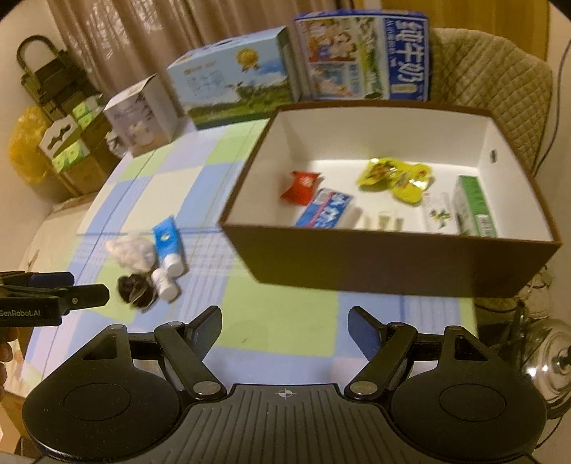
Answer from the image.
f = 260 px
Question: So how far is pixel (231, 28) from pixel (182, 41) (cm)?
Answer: Looks like 29.7 cm.

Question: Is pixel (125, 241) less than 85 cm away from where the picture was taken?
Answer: Yes

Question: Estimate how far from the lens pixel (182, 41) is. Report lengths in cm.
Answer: I'd estimate 112.0 cm.

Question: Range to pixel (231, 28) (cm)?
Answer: About 109.1 cm.

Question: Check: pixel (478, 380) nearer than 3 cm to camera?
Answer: No

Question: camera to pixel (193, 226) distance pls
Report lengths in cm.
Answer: It's roughly 43.5 cm from the lens.

